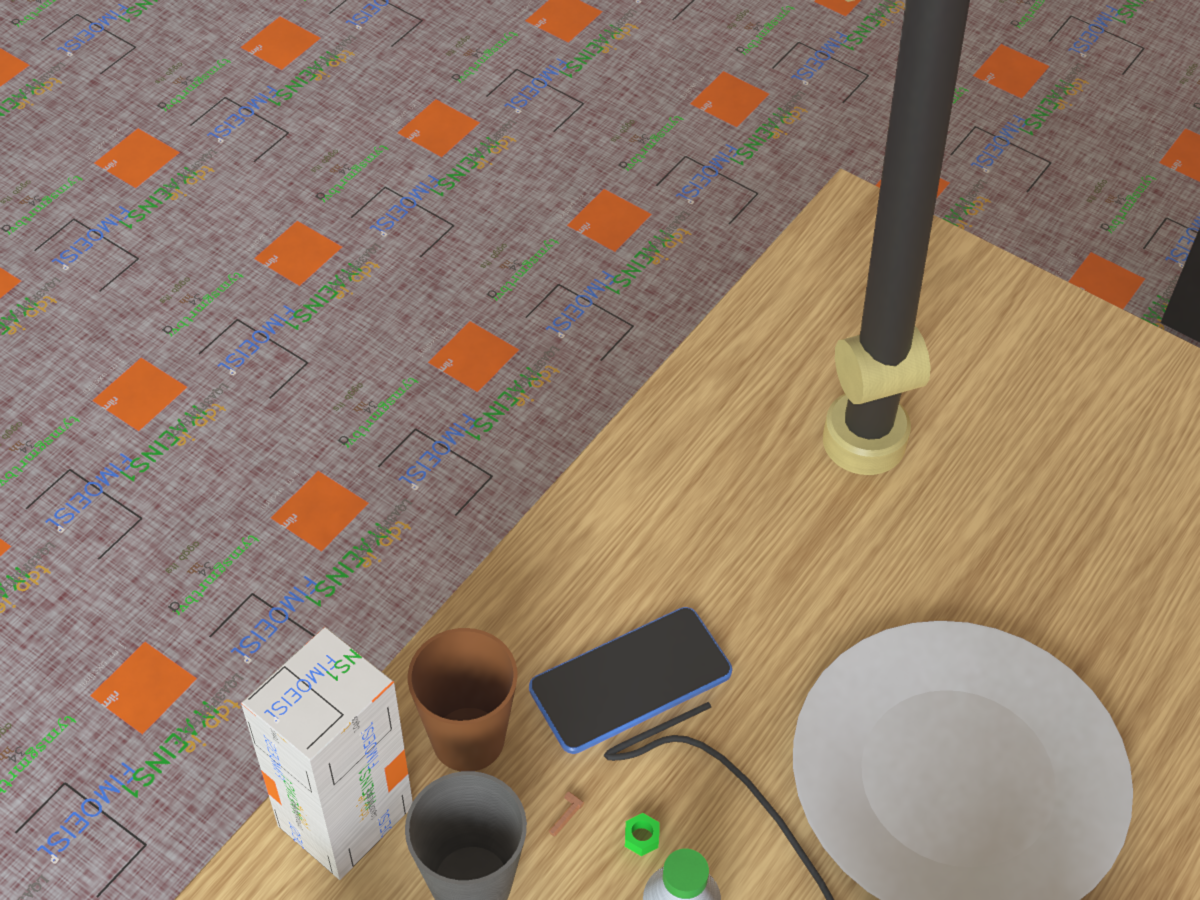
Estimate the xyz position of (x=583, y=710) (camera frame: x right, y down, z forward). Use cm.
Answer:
(-1.3, 20.6, 142.7)

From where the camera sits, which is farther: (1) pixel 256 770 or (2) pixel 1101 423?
(1) pixel 256 770

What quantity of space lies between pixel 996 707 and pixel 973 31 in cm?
179.7

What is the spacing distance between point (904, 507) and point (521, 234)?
1.245 m

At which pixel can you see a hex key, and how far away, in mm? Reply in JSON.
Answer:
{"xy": [567, 813], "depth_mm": 1377}

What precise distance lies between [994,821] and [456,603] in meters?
0.463

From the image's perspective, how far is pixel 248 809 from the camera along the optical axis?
2.130 m

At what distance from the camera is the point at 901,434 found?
5.119ft

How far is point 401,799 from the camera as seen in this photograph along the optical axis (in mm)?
1356

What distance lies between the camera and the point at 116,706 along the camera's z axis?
2208mm

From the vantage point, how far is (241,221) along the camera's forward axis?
2689 mm

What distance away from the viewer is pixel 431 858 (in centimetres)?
133.2

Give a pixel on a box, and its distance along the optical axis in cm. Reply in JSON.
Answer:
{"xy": [331, 751], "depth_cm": 120.7}

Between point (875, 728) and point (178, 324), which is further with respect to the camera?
point (178, 324)

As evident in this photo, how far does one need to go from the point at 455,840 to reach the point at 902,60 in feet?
2.151

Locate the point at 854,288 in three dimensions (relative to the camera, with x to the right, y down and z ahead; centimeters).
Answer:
(24.1, -15.3, 170.5)

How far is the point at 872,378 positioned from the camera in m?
1.476

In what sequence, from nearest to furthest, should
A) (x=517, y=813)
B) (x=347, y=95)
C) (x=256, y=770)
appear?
(x=517, y=813) < (x=256, y=770) < (x=347, y=95)

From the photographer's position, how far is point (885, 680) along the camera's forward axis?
4.741 feet
